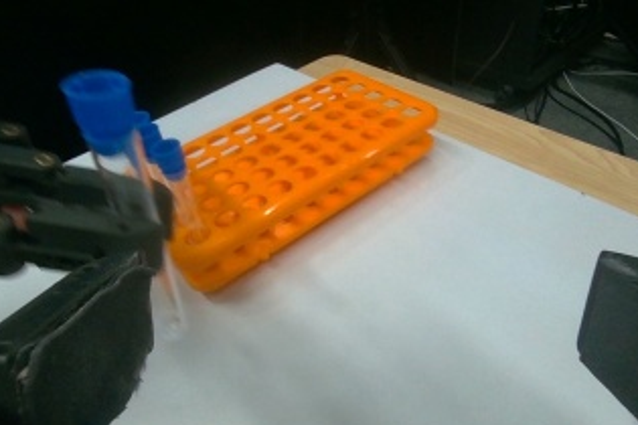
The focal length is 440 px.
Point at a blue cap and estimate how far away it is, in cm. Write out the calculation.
Position in the image: (98, 88)
Edges: (89, 71), (121, 143)
Size in pixels = √((121 - 89)² + (143 - 71)²) = 79 px
Real size ≈ 2.1 cm
Distance = focal length × real size / size in pixels = 440 × 2.1 / 79 = 11.7 cm
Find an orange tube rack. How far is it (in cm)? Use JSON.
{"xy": [282, 166], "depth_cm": 32.8}
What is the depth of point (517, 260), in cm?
30.3
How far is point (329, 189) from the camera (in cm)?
32.0
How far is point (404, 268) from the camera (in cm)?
31.0
